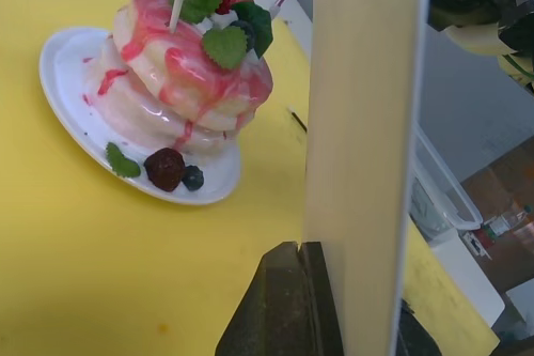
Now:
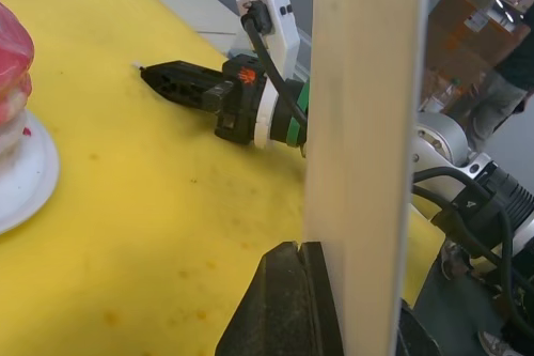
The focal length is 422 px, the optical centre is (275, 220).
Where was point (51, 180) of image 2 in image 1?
[235, 179]
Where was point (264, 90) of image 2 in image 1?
hidden
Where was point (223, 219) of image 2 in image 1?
hidden
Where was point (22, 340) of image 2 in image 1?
[203, 286]
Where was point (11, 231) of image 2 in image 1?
[202, 206]
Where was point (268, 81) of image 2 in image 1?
hidden
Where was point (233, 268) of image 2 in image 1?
hidden
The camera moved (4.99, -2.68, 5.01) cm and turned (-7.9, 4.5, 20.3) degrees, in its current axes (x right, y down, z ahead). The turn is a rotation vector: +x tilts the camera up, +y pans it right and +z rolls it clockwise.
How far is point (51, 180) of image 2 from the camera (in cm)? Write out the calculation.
Match in image 1: (235, 179)
Lens distortion: small
With the camera's turn undone = (235, 179) rotated by (7.9, -4.5, -20.3) degrees = (178, 143)
Shift in x = 178 − 51 = 127 px
Pixels from centre = 178 − 275 = -97 px
Depth = (focal length × move right − pixels from centre × move ahead) ÷ shift = (422 × 4.99 − (-97) × 5.01) ÷ 127 = (2105.78 − (-485.97)) ÷ 127 = 2591.75 ÷ 127 = 20.4 cm
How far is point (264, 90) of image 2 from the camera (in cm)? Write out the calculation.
Match in image 1: hidden, so can't triangulate
Depth by eye ≈ 29.5 cm
